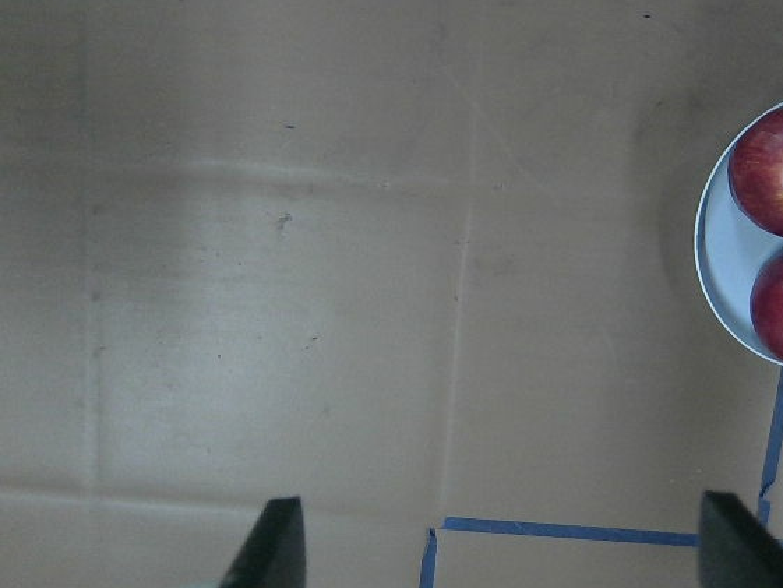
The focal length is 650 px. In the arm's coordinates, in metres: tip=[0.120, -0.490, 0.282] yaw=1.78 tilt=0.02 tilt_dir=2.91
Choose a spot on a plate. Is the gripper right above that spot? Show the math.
Plate: at (733, 247)
Spot straight below the gripper: (465, 322)
Gap right in the image ≈ 0.179 m
Gap up in the image ≈ 0.048 m
Image right, in the arm's axes = (cos(yaw), sin(yaw)) = (cos(1.78), sin(1.78)) = (-0.208, 0.978)
Image up, in the arm's axes = (-sin(yaw), cos(yaw)) = (-0.978, -0.208)
Move = gap right × image right + gap up × image up = 0.179 × (-0.208, 0.978) + 0.048 × (-0.978, -0.208) = (-0.084, 0.165) m
Target = tip + move = (0.120, -0.490) + (-0.084, 0.165) = (0.036, -0.325) m
Length of the move = √((-0.084)² + 0.165²) = 0.185 m
Lined up (within 0.02 m)? 0.185 ≥ 0.02, so no
